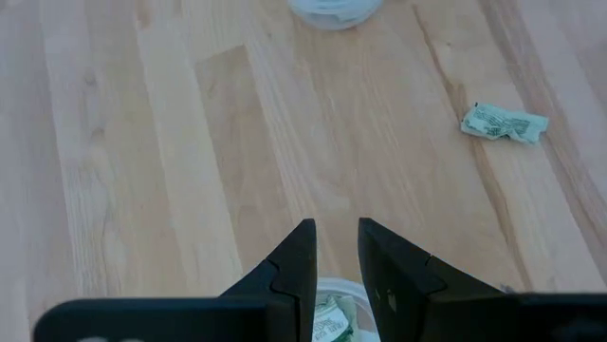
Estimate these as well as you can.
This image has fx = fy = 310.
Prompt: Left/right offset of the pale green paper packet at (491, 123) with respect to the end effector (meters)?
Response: Right: 0.120 m.

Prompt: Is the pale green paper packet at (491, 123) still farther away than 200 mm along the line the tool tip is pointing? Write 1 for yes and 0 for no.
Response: 0

